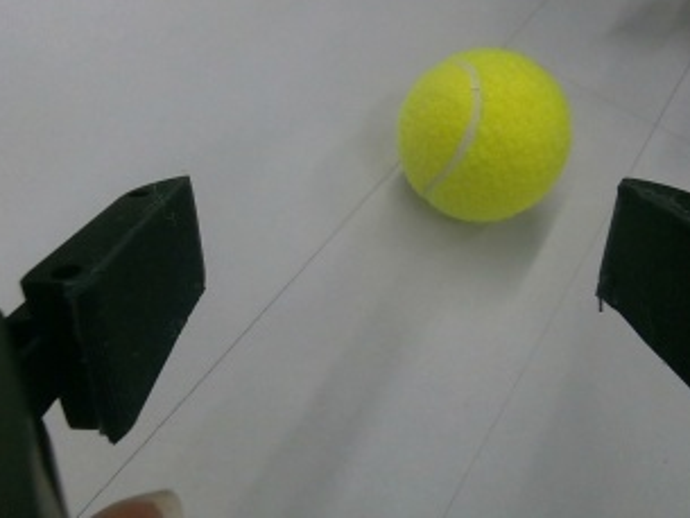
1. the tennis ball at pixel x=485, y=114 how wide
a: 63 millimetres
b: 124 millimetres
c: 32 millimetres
a
